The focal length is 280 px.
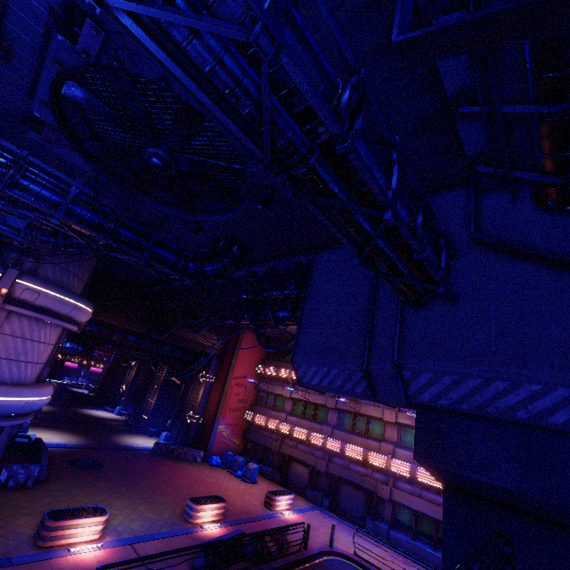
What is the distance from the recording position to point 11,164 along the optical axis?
25.1 ft

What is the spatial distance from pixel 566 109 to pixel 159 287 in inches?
858

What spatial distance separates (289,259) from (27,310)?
12.0 meters

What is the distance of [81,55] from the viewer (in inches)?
189

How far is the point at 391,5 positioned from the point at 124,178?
7877mm

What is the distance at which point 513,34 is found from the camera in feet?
8.07

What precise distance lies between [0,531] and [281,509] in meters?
14.5

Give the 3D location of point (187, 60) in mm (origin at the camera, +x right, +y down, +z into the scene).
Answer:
(-1676, -3865, 4898)

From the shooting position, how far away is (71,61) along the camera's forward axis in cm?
507

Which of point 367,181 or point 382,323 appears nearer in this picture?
point 367,181

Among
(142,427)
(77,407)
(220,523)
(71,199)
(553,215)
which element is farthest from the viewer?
(77,407)

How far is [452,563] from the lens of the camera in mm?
5430

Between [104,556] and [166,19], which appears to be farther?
[104,556]

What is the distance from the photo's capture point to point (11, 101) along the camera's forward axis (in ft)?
26.0

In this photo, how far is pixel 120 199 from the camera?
11562mm

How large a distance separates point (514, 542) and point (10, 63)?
575 inches

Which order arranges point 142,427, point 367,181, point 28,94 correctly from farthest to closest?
1. point 142,427
2. point 28,94
3. point 367,181

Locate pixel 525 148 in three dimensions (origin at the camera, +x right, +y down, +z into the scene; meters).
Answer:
(4.72, -2.69, 5.61)

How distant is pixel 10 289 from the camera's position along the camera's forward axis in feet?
39.7

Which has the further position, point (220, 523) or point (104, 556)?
point (220, 523)

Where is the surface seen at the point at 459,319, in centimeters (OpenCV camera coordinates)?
(362, 71, 592)

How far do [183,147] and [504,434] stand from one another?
9.31 metres

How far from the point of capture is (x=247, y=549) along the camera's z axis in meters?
12.8
